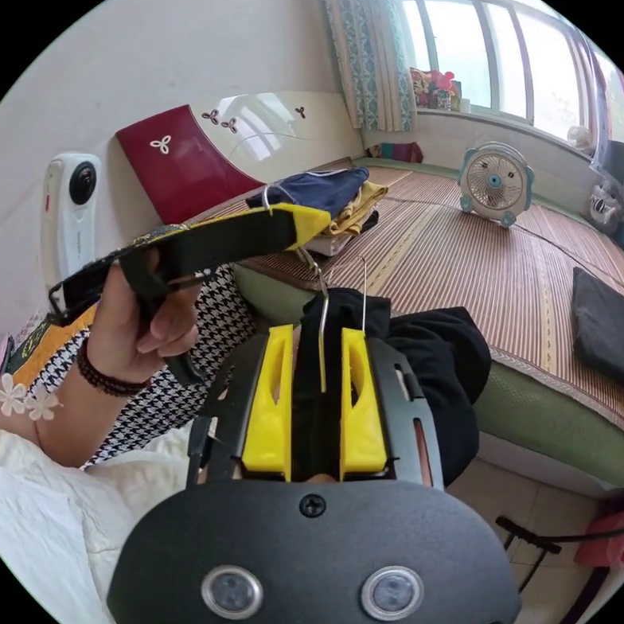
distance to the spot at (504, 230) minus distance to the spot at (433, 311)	23 cm.
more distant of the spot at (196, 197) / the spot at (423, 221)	The spot at (196, 197).
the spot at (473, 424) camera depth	25 cm.
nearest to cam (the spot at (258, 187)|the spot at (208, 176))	The spot at (208, 176).
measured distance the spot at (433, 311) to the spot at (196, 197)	110 cm.
